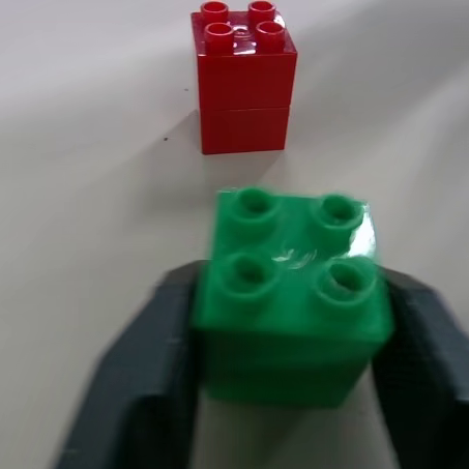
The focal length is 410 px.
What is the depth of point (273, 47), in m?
0.13
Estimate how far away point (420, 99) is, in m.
0.17
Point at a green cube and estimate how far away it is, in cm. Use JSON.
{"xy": [292, 320], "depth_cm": 7.1}
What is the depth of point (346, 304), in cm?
6.9
